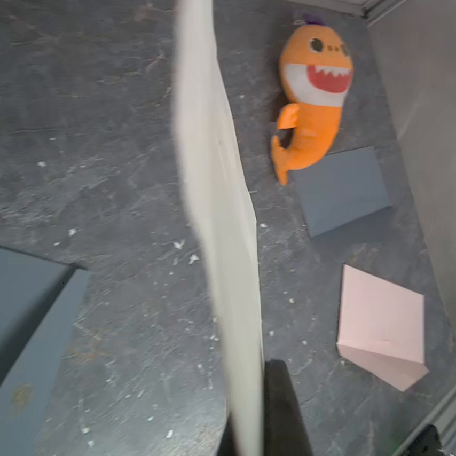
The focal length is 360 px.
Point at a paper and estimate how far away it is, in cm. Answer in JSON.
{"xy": [380, 337], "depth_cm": 58.6}
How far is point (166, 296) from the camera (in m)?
0.398
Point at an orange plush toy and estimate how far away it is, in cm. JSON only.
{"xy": [316, 68], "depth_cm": 51.1}
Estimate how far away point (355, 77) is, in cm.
70.7
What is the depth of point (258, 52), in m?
0.562
